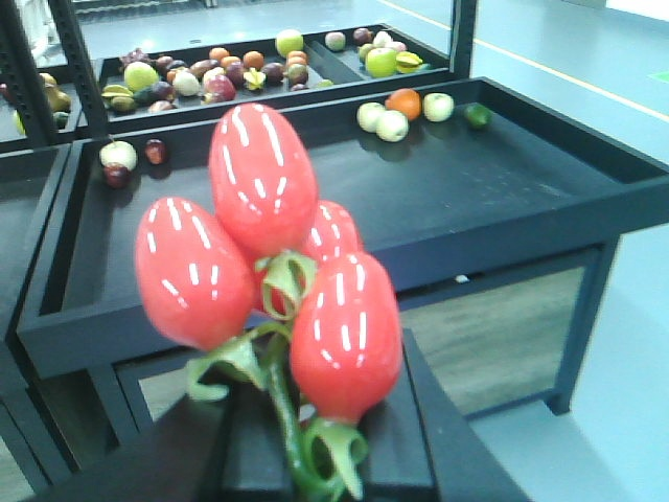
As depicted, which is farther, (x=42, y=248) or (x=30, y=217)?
(x=30, y=217)

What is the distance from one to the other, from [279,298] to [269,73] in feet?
5.840

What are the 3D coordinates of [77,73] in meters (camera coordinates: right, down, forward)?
(-0.583, -0.370, 1.244)

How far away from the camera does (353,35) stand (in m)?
2.098

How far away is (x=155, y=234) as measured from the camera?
0.102 m

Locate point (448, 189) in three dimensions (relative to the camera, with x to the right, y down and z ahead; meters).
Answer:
(0.276, -0.084, 1.122)

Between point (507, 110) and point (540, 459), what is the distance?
0.913 m

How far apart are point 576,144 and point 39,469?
4.257 feet

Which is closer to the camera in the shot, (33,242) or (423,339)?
(33,242)

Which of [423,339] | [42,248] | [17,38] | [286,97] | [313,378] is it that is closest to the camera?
[313,378]

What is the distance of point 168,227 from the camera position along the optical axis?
10.2cm

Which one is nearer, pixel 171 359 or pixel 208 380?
pixel 208 380

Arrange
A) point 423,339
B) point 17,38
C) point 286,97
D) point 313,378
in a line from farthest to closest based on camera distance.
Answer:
1. point 286,97
2. point 17,38
3. point 423,339
4. point 313,378

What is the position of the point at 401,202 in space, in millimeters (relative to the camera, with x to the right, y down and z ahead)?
(170, -55, 1092)

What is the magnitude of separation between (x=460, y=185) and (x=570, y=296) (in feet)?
1.153

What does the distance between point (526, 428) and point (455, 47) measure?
3.481 feet

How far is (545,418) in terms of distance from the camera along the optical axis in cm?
139.6

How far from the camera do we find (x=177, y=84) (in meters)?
1.718

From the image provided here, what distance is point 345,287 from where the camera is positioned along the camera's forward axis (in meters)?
0.096

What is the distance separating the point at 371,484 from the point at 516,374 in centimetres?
130.4

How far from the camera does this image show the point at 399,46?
1897mm

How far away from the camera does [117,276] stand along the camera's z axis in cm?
93.9

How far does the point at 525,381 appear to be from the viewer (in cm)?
127.7
